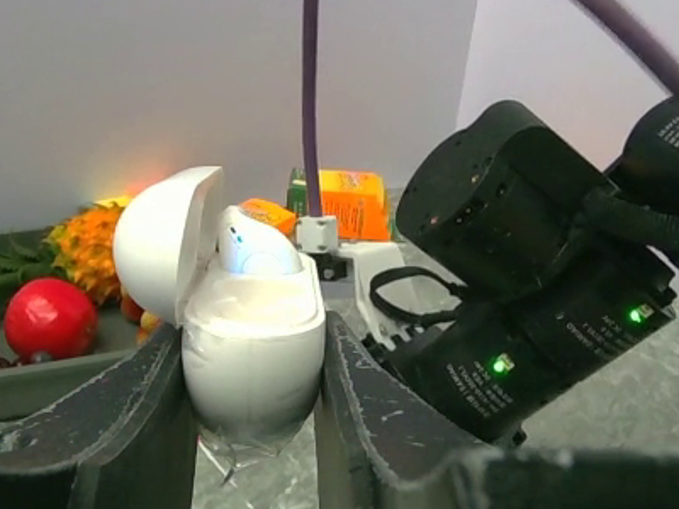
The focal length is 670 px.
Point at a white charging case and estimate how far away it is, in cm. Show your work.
Pixel: (252, 328)
Opposite edges: (165, 180), (301, 421)
Apparent size = sqrt((301 - 165)^2 + (421 - 180)^2) = 277 px
Actual size ≈ 4.7 cm
Depth = focal length * actual size / apparent size = 670 * 4.7 / 277 = 11.4 cm
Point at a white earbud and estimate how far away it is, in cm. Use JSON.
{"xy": [252, 248], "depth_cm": 13.5}
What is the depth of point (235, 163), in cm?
89.3
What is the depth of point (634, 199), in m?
0.287
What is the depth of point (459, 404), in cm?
30.2
